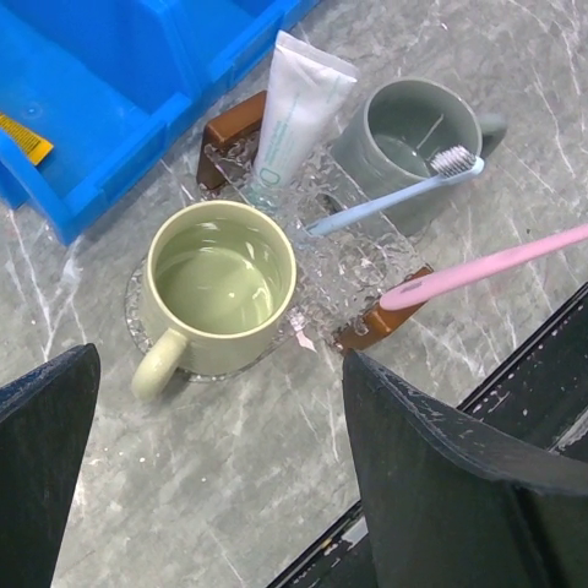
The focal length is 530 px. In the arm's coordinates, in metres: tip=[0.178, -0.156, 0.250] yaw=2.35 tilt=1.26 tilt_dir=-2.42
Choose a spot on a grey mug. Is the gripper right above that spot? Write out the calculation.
Grey mug: at (413, 121)
Going straight down, the gripper lands at: (174, 442)
Gap right in the picture ≈ 0.180 m
Gap up in the picture ≈ 0.256 m
Picture right, in the arm's axes = (cos(yaw), sin(yaw)) = (cos(2.35), sin(2.35)) = (-0.703, 0.711)
Picture up, in the arm's axes = (-sin(yaw), cos(yaw)) = (-0.711, -0.703)
Move = gap right × picture right + gap up × picture up = 0.180 × (-0.703, 0.711) + 0.256 × (-0.711, -0.703) = (-0.309, -0.052) m
New position = tip + move = (0.178, -0.156) + (-0.309, -0.052) = (-0.131, -0.208) m
Length of the move = √((-0.309)² + (-0.052)²) = 0.313 m
Lined up (within 0.02 m)? 0.313 ≥ 0.02, so no
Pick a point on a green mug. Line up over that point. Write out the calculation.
Green mug: at (218, 282)
Going straight down, the gripper lands at: (174, 442)
Gap right in the picture ≈ 0.027 m
Gap up in the picture ≈ 0.118 m
Picture right, in the arm's axes = (cos(yaw), sin(yaw)) = (cos(2.35), sin(2.35)) = (-0.703, 0.711)
Picture up, in the arm's axes = (-sin(yaw), cos(yaw)) = (-0.711, -0.703)
Move = gap right × picture right + gap up × picture up = 0.027 × (-0.703, 0.711) + 0.118 × (-0.711, -0.703) = (-0.103, -0.064) m
New position = tip + move = (0.178, -0.156) + (-0.103, -0.064) = (0.075, -0.220) m
Length of the move = √((-0.103)² + (-0.064)²) = 0.121 m
Already lined up (within 0.02 m)? 0.121 ≥ 0.02, so no
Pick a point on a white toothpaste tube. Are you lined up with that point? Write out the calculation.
White toothpaste tube: at (312, 79)
Going straight down, the gripper lands at: (174, 442)
Gap right in the picture ≈ 0.059 m
Gap up in the picture ≈ 0.182 m
Picture right, in the arm's axes = (cos(yaw), sin(yaw)) = (cos(2.35), sin(2.35)) = (-0.703, 0.711)
Picture up, in the arm's axes = (-sin(yaw), cos(yaw)) = (-0.711, -0.703)
Move = gap right × picture right + gap up × picture up = 0.059 × (-0.703, 0.711) + 0.182 × (-0.711, -0.703) = (-0.171, -0.086) m
New position = tip + move = (0.178, -0.156) + (-0.171, -0.086) = (0.007, -0.242) m
Length of the move = √((-0.171)² + (-0.086)²) = 0.191 m
Lined up (within 0.02 m)? 0.191 ≥ 0.02, so no
